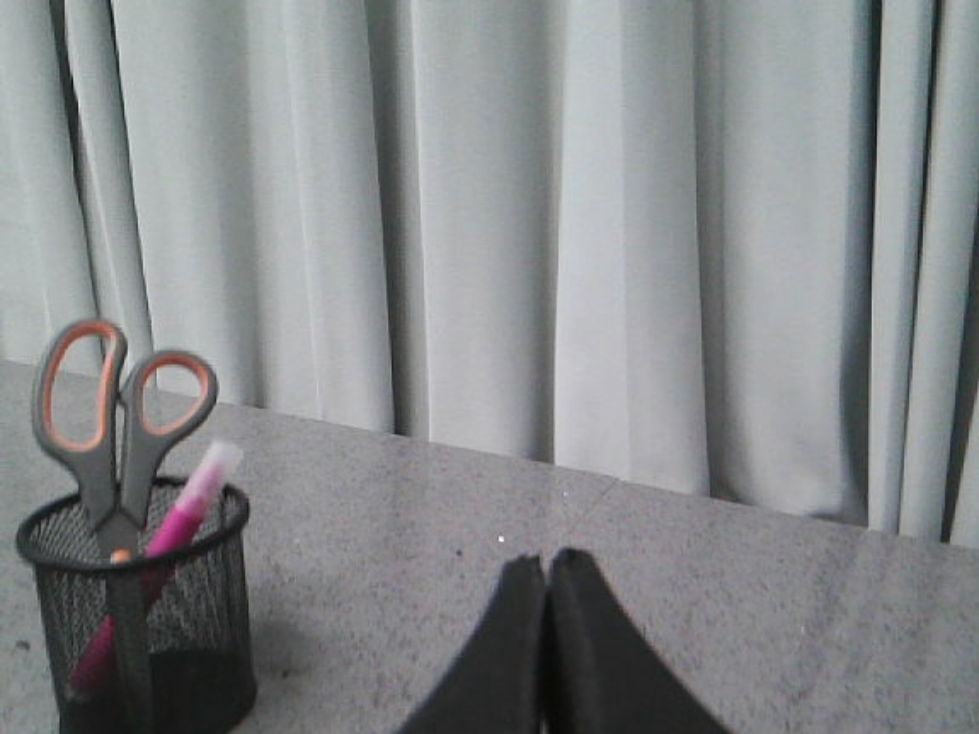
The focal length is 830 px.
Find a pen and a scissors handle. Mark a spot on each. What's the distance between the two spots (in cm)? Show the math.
Pen: at (183, 520), depth ~ 37.9 cm
Scissors handle: at (148, 441), depth ~ 38.6 cm
Offset across the image ~ 4.0 cm
Depth offset = 38.6 - 37.9 = 0.7 cm
Total distance = sqrt(offset across the image**2 + depth offset**2) = sqrt(4.0**2 + 0.7**2) = 4.1 cm
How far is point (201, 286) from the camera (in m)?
0.775
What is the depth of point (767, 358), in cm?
63.9
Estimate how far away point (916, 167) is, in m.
0.550
